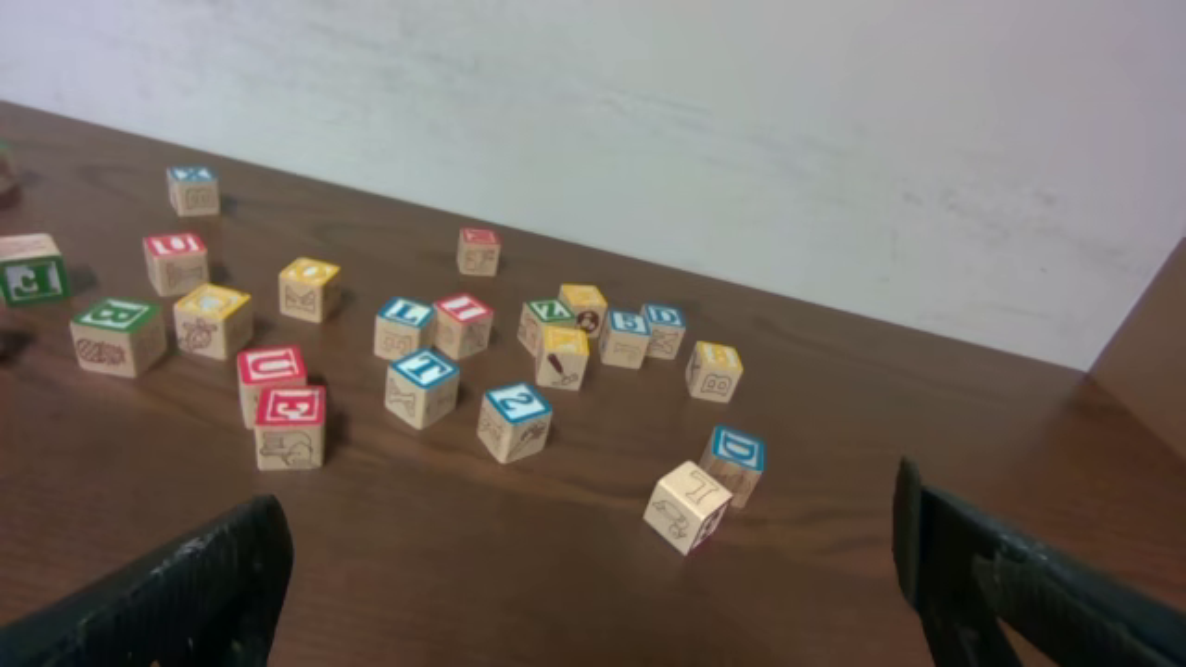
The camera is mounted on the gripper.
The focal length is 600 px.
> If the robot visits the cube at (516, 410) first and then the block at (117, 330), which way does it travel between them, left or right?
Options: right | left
left
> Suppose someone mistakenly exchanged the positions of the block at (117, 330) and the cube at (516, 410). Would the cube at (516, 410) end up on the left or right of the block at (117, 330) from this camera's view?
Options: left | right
left
